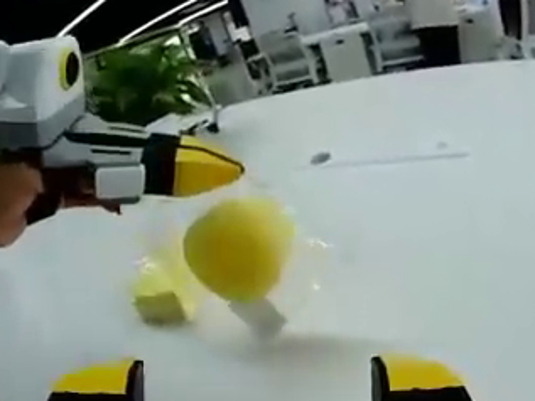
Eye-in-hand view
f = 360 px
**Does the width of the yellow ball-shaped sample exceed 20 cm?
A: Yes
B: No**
B

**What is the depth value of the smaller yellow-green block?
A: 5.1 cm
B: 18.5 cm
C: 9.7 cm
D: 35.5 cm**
D

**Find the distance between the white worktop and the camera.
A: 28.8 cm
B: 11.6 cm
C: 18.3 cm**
A

